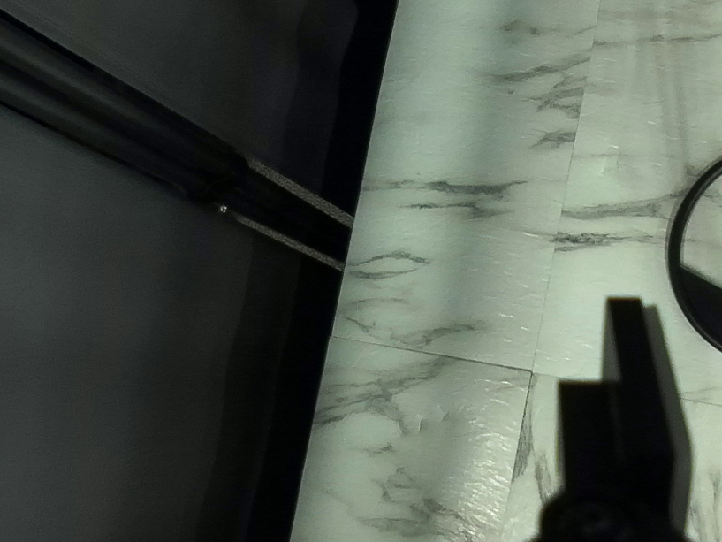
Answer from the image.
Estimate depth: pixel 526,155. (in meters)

Roughly 0.714 m from the viewpoint.

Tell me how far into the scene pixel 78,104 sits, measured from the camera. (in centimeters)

It's roughly 63.4 cm from the lens.

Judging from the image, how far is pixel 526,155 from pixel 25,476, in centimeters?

Around 39.7 cm.

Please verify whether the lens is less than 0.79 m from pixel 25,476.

yes

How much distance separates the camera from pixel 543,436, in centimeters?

I'd estimate 66.8 cm.

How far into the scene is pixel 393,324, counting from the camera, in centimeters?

Estimated at 72.3 cm.

